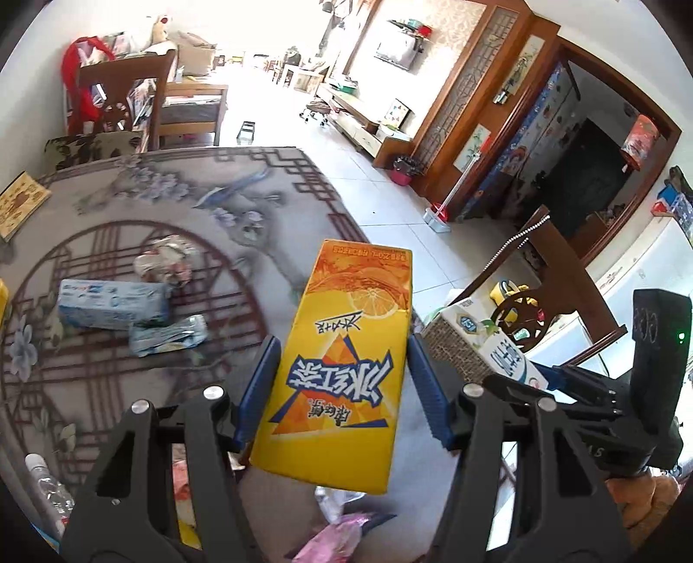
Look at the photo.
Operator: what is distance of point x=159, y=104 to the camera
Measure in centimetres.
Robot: 58.3cm
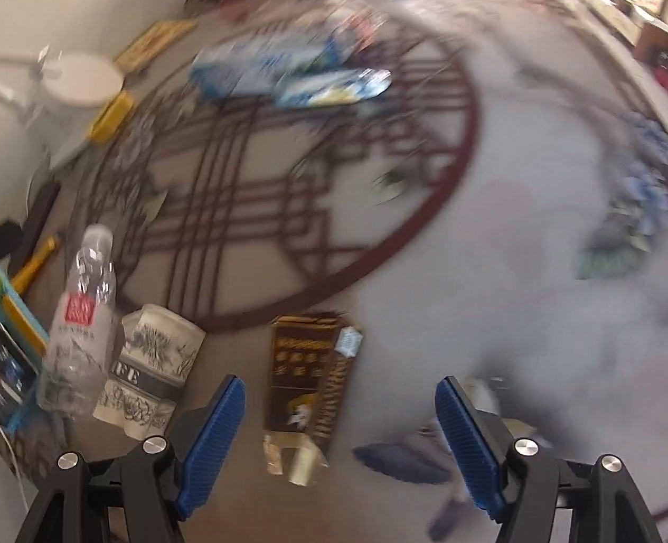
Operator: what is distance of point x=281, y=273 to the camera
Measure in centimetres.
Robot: 20.8cm
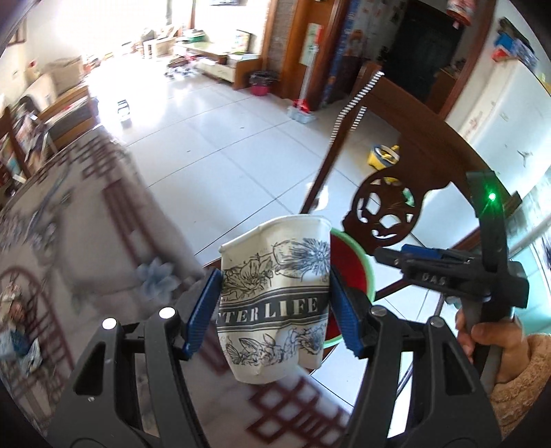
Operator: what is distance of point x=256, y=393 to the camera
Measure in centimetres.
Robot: 17.8cm
